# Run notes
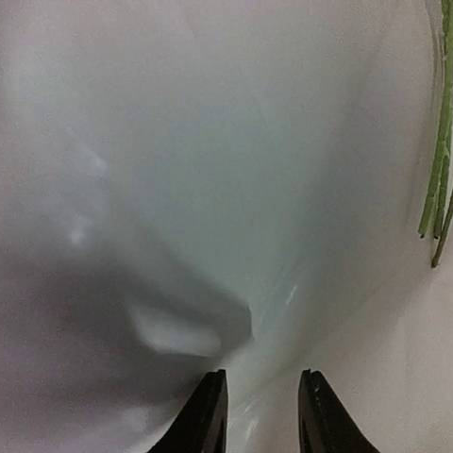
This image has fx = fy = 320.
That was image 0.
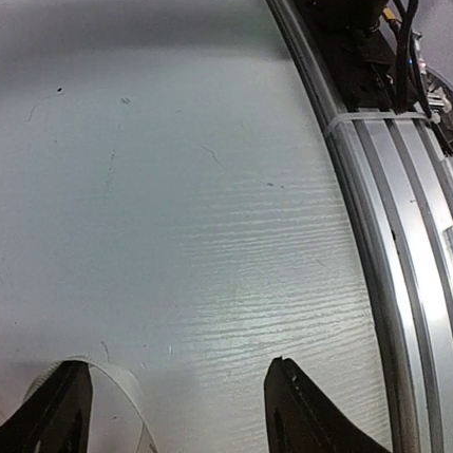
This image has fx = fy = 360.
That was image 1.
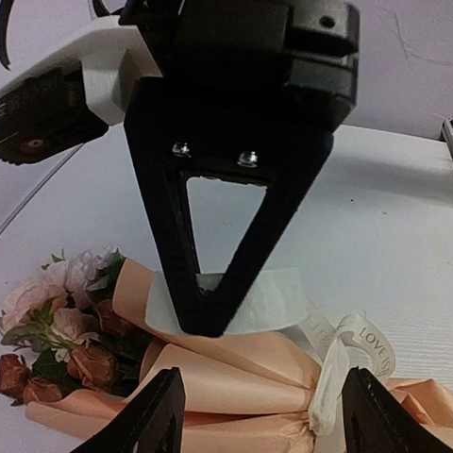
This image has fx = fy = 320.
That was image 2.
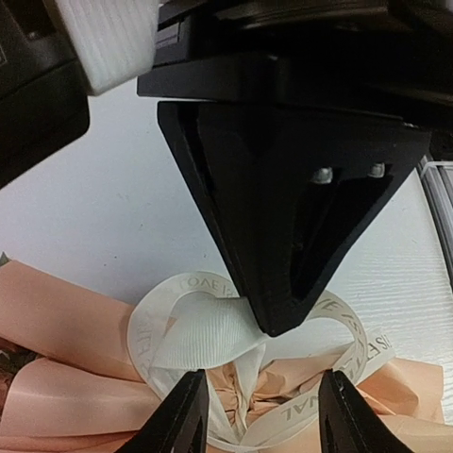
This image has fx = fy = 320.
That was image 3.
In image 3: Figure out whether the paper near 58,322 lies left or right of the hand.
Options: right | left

left

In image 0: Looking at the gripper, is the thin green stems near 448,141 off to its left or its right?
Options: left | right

right

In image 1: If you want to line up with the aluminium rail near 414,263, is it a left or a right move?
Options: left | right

right

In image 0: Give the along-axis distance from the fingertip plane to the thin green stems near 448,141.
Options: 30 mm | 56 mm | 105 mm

105 mm

